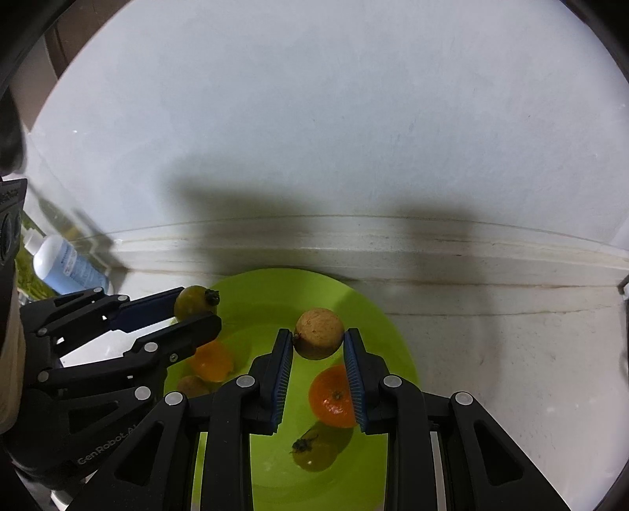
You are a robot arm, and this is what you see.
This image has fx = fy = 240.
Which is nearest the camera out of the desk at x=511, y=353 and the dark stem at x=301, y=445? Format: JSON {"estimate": "dark stem"}
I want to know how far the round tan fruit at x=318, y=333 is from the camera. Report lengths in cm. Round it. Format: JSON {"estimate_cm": 11}
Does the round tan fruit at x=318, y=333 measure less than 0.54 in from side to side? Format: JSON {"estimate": false}
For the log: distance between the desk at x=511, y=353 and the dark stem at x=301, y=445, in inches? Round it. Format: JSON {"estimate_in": 7}
